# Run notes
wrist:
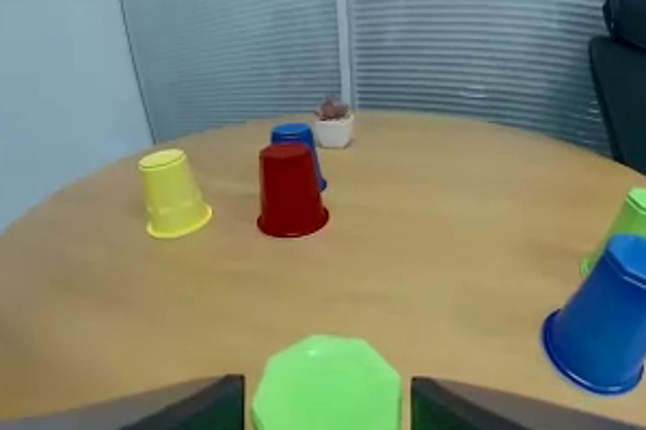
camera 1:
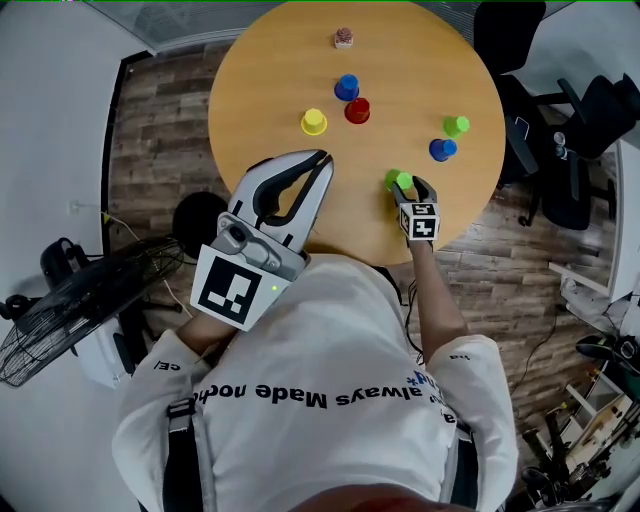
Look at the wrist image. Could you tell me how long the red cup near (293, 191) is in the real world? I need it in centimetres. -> Around 8.9 centimeters
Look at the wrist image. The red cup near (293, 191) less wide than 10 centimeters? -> Yep
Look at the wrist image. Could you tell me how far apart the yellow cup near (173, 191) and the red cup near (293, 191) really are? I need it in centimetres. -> Around 12.5 centimeters
